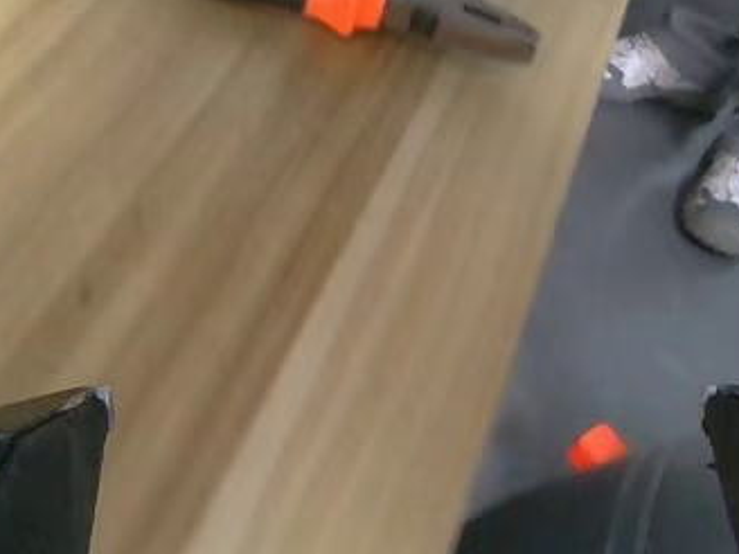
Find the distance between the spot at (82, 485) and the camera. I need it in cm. 9.3 cm.
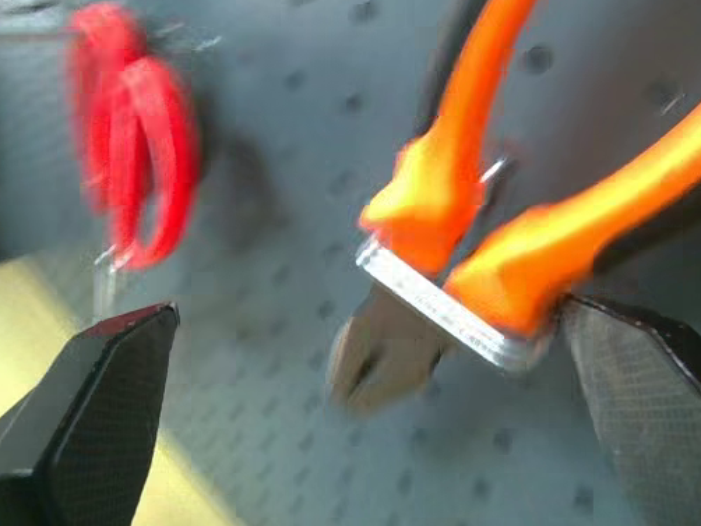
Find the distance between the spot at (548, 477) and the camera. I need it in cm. 15.7 cm.
